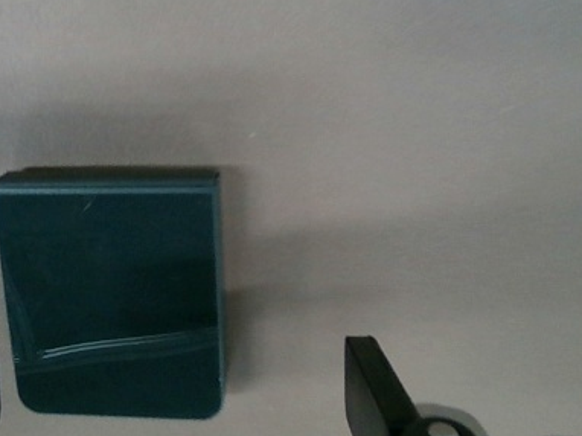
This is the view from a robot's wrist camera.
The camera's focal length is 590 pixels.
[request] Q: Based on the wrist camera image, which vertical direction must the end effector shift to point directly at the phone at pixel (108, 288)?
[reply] up
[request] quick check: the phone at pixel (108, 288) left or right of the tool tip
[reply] left
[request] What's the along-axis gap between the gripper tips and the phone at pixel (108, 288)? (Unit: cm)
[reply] 1.9 cm
